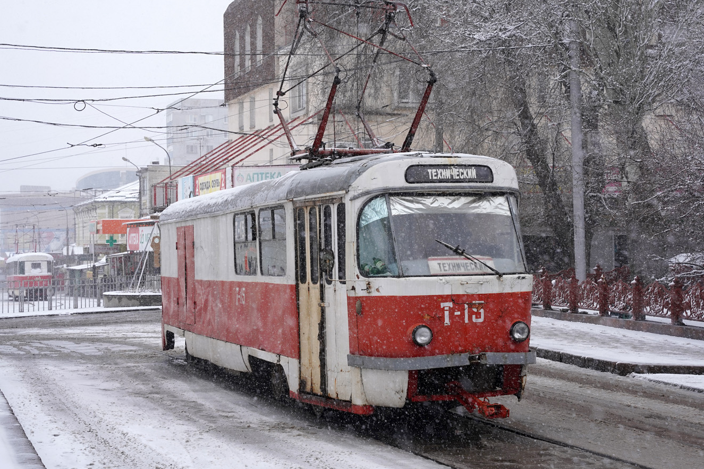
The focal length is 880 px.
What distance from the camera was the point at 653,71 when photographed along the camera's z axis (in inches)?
775

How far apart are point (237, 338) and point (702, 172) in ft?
33.7

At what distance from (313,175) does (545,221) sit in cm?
1776

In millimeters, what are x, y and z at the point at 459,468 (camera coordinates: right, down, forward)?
(895, 1955, 7335)

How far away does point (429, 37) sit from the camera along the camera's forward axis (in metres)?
24.9

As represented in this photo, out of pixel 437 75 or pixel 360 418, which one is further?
pixel 437 75

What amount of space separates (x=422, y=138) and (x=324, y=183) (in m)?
19.1

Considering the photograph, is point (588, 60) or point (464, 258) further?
point (588, 60)

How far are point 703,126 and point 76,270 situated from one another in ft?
202

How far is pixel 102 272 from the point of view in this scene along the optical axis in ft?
204

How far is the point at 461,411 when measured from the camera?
9.80 m

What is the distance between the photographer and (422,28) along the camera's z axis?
81.6 ft

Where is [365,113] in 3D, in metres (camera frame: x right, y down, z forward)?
(0.51, -4.50, 32.59)

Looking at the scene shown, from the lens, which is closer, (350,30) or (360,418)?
(360,418)

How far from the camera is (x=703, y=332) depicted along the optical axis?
17.0 metres

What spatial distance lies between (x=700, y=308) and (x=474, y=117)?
9.68 m

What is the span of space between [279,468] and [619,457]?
2984 mm

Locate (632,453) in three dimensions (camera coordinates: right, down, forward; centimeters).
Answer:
(251, 197, 791)

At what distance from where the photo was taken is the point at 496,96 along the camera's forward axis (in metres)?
25.4

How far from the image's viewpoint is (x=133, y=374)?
13.9 m

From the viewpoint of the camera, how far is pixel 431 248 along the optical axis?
27.9 ft

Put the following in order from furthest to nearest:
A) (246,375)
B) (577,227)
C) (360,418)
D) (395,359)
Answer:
(577,227) > (246,375) > (360,418) > (395,359)

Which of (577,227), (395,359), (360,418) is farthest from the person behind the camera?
(577,227)
